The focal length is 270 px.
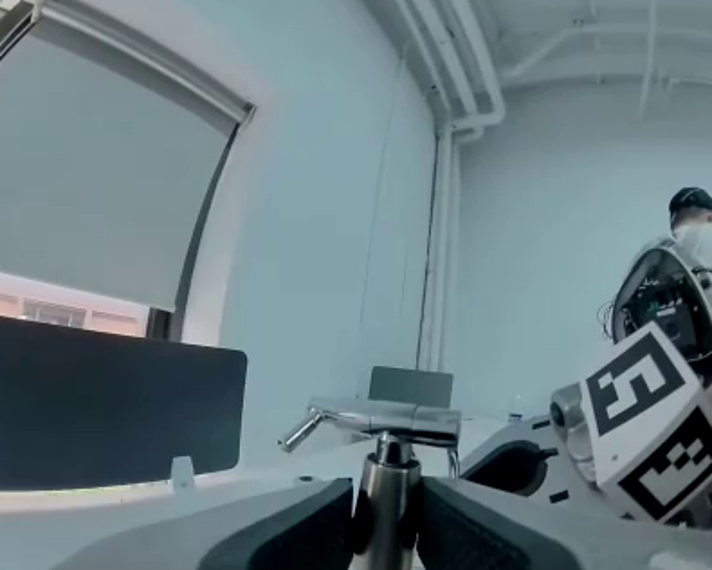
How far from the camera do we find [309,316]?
0.776m

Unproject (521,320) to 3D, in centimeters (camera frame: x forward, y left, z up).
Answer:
(135.9, -93.2, -16.8)

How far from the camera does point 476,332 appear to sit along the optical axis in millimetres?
1477

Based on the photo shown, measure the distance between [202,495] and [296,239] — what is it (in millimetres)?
641

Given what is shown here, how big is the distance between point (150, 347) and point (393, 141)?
1300mm

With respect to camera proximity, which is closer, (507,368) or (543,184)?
(507,368)

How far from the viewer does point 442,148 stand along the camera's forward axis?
5.726ft

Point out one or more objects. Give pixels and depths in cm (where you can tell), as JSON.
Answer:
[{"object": "top joint", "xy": [384, 422], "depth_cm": 9.2}, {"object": "blind", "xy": [73, 197]}]

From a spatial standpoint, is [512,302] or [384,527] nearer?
[384,527]

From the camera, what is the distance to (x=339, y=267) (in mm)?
909

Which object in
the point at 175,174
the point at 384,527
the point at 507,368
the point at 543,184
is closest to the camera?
the point at 384,527

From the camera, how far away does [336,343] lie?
2.787 ft

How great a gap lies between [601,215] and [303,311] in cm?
176.4

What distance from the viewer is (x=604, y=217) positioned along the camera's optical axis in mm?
1271

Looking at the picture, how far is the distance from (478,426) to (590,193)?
158.4cm

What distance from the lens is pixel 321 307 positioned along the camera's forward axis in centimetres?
82.0

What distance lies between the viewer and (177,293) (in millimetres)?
685

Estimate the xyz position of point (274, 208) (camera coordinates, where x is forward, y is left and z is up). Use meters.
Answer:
(0.727, 0.212, 0.204)
